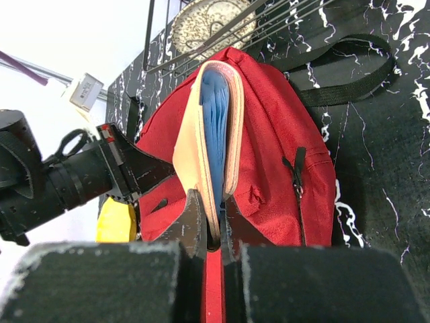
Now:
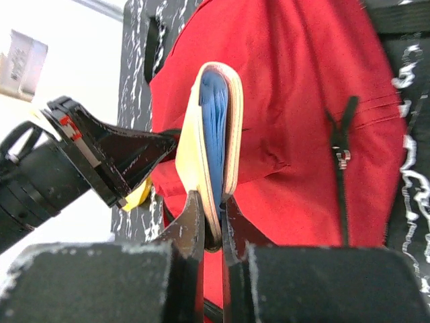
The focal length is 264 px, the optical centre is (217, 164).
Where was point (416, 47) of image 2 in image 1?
[327, 114]
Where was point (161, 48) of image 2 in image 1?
[141, 121]
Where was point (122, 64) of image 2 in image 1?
hidden
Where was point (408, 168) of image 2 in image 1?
[338, 200]
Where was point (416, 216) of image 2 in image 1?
[349, 237]
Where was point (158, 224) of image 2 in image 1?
hidden
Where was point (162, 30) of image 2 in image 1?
[142, 107]
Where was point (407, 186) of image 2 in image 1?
[339, 214]
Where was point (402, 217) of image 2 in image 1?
[341, 239]
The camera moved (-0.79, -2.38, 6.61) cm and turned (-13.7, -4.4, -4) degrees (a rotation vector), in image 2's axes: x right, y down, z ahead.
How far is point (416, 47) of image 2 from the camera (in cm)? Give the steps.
Same point in image 1: (327, 114)
Lens distortion: small
With the camera's turn undone = (327, 114) rotated by (13.7, 4.4, 4) degrees = (367, 51)
Parallax in x = 367 - 416 = -49 px
Pixels from centre = 367 - 217 = 150 px
Depth = (focal length · move right - pixels from centre · move ahead) / parallax = (264 · (-0.79) - 150 · 6.61) / (-49) = (-208.56 - 991.5) / (-49) = -1200.06 / (-49) = 24.5 cm
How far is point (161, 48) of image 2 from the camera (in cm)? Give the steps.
Same point in image 1: (141, 121)
Lens distortion: small
With the camera's turn undone = (141, 121) rotated by (13.7, 4.4, 4) degrees = (163, 49)
Parallax in x = 163 - 161 = 2 px, too small to triangulate
Depth ≈ 61.2 cm
